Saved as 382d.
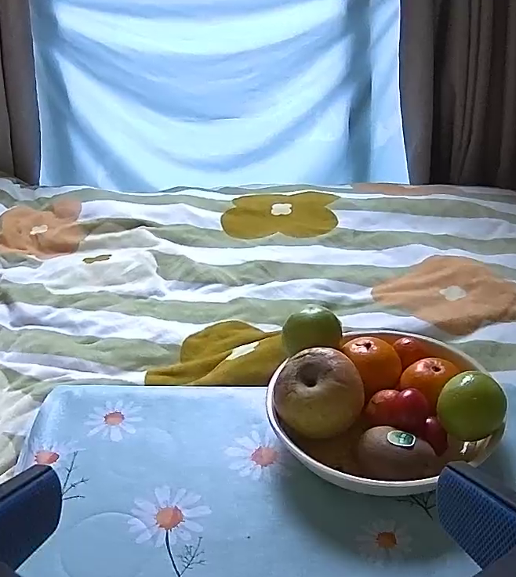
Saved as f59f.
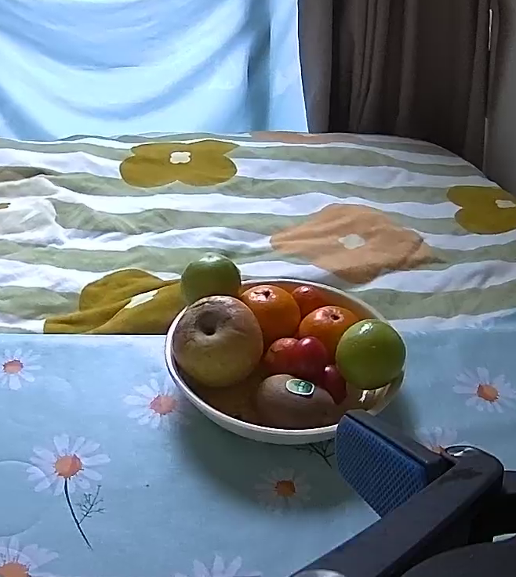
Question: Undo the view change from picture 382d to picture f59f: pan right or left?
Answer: left

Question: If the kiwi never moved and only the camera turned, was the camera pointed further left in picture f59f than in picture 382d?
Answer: no

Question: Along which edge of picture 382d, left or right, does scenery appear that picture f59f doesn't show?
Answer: left

